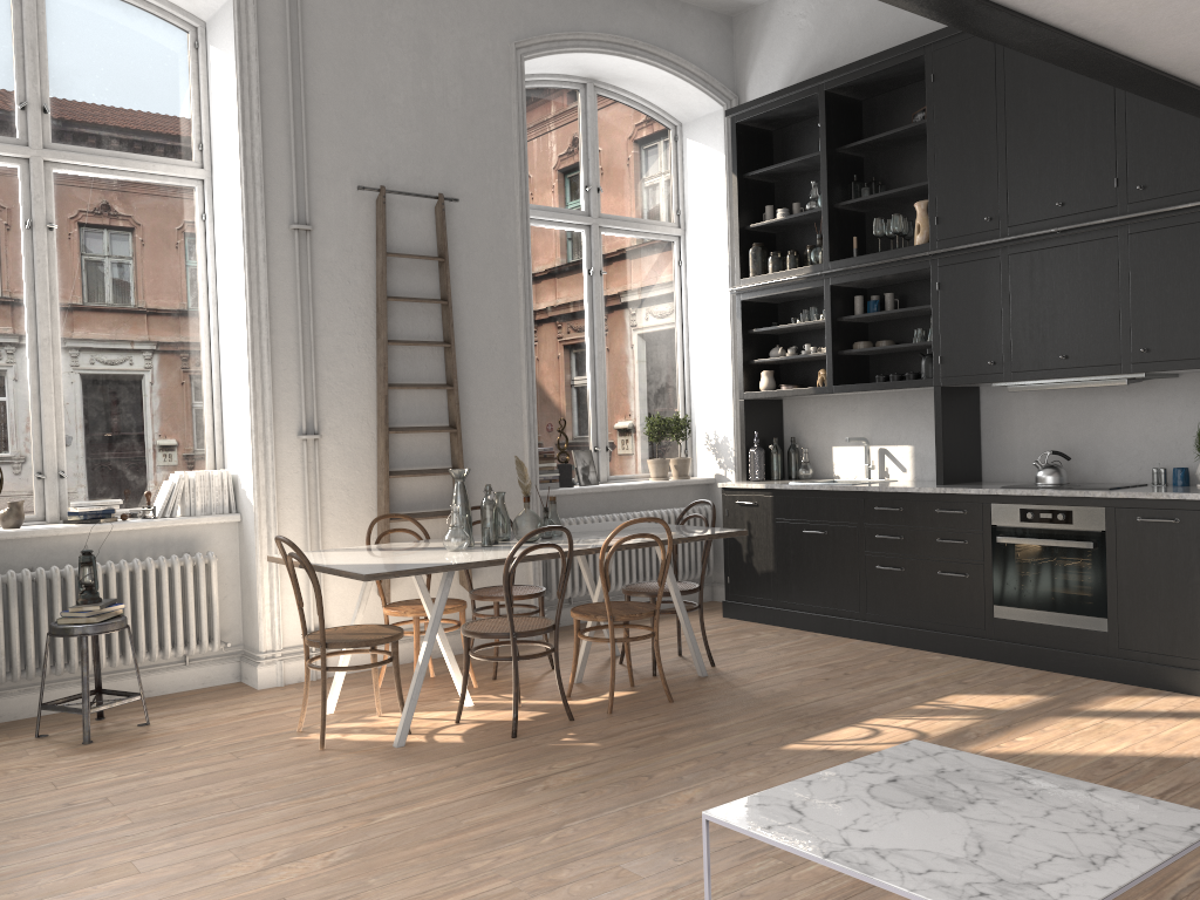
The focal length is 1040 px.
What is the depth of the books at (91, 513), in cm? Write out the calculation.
Edges: (67, 515), (115, 512)
Real size ~ 25.3 cm
Apparent size = sqrt((115 - 67)**2 + (515 - 512)**2) = 48 px
Depth = focal length * real size / apparent size = 1040 * 25.3 / 48 = 548.2 cm
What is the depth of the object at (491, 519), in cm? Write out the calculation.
Edges: (487, 484), (490, 545)
Real size ~ 31.2 cm
Apparent size = sqrt((490 - 487)**2 + (545 - 484)**2) = 61 px
Depth = focal length * real size / apparent size = 1040 * 31.2 / 61 = 531.9 cm
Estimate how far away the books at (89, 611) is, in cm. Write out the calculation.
Edges: (61, 615), (124, 606)
Real size ~ 30.4 cm
Apparent size = sqrt((124 - 61)**2 + (615 - 606)**2) = 64 px
Depth = focal length * real size / apparent size = 1040 * 30.4 / 64 = 494.0 cm
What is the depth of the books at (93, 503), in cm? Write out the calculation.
Edges: (69, 503), (123, 503)
Real size ~ 28.1 cm
Apparent size = 123 - 69 = 54 px
Depth = focal length * real size / apparent size = 1040 * 28.1 / 54 = 541.2 cm
